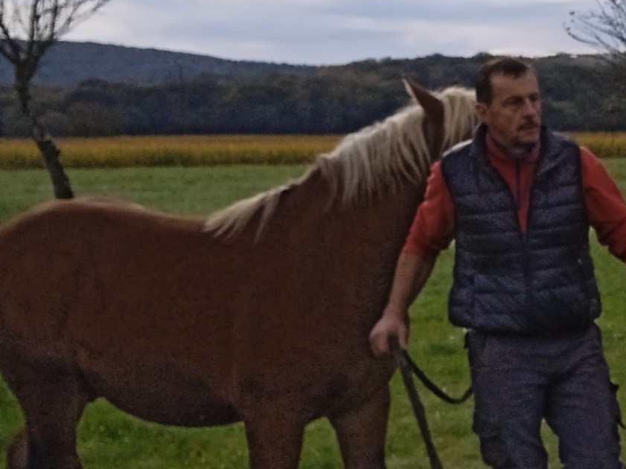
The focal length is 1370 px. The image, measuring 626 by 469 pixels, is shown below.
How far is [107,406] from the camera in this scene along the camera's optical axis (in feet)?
31.9

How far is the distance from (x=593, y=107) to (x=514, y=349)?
30.6 metres

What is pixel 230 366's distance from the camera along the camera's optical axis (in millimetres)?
5013

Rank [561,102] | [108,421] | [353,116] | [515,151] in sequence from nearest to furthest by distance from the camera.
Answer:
[515,151] < [108,421] < [561,102] < [353,116]

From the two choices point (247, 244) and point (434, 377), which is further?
point (434, 377)

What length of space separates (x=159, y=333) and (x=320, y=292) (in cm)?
66

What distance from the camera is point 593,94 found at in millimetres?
34036

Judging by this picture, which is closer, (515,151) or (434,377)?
(515,151)

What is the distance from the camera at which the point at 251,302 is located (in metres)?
4.96

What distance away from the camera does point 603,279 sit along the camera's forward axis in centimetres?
1518

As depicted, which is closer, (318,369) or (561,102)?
(318,369)

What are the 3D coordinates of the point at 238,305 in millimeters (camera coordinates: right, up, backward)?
(-269, -260, -4992)

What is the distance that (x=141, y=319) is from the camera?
516 cm

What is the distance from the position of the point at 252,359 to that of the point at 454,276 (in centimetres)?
85

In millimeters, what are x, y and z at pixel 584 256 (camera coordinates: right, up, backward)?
(872, -72, -4343)

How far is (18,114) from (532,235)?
1362 inches

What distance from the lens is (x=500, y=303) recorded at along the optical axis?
4.32m

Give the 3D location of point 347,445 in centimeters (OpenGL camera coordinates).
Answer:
(13, -79, -511)

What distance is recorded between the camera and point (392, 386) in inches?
419

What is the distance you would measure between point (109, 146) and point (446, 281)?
29.5 meters

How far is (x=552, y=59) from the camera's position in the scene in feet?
21.7

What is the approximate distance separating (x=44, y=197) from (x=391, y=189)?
27.7 metres

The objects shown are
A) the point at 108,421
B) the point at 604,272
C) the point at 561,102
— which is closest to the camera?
the point at 108,421
